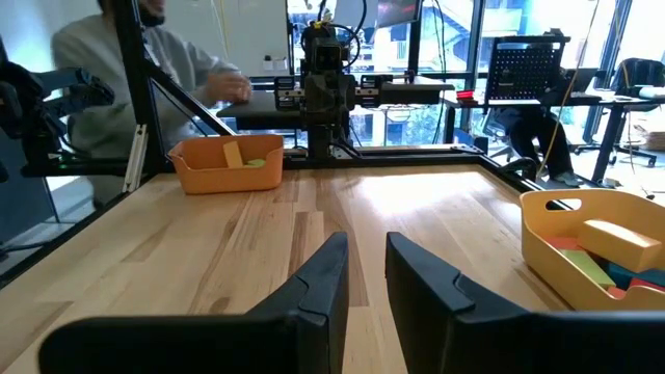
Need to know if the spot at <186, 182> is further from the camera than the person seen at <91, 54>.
No.
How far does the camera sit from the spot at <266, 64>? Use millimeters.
I'd say 3052 mm.
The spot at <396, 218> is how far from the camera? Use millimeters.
The spot at <396, 218> sits about 523 mm away.
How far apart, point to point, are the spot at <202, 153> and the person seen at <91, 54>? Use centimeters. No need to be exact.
It's about 38 cm.
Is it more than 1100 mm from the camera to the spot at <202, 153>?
No.
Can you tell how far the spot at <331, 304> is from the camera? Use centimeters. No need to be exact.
About 6 cm.
